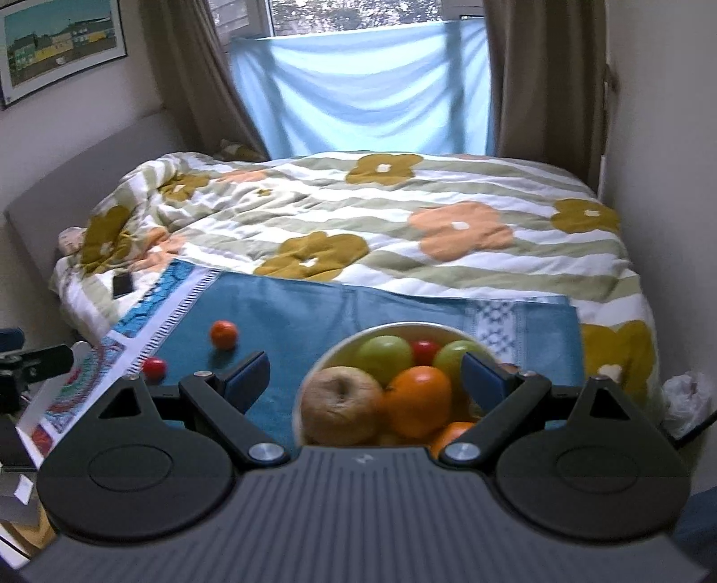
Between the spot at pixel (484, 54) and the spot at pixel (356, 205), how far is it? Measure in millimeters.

960 millimeters

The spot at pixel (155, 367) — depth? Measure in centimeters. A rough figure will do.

35 centimeters

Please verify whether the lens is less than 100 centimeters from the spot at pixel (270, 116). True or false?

False

